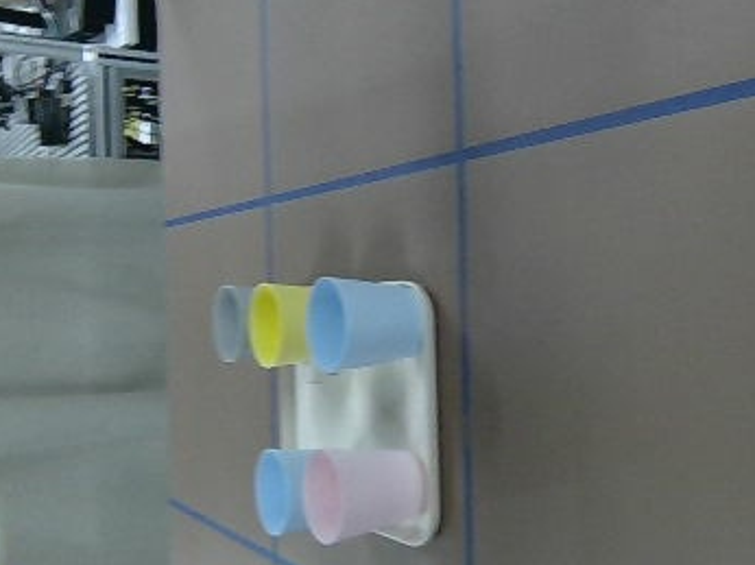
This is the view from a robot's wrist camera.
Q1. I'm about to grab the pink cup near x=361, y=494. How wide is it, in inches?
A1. 2.6 in.

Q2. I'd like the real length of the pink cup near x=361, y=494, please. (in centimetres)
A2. 10.0 cm.

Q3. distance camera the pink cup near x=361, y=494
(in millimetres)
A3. 790 mm.

